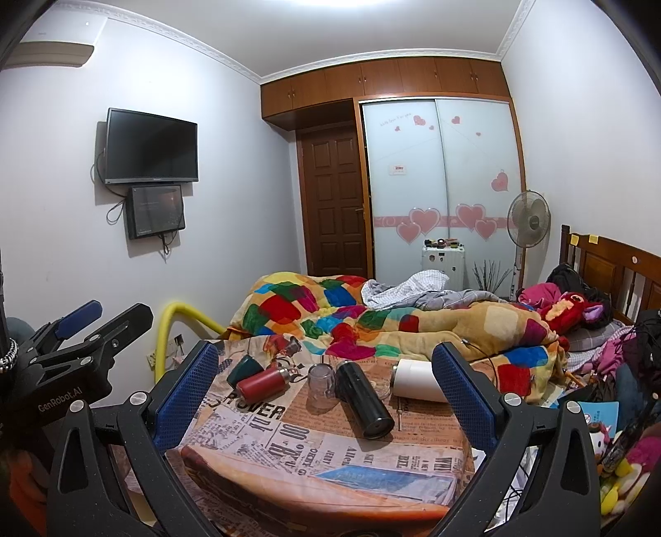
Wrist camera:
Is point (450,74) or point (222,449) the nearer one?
point (222,449)
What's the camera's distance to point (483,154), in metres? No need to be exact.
1.8
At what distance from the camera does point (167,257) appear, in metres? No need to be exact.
1.4
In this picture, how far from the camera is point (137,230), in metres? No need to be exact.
1.1
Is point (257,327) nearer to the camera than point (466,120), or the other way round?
point (257,327)
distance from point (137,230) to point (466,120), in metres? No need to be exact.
2.6
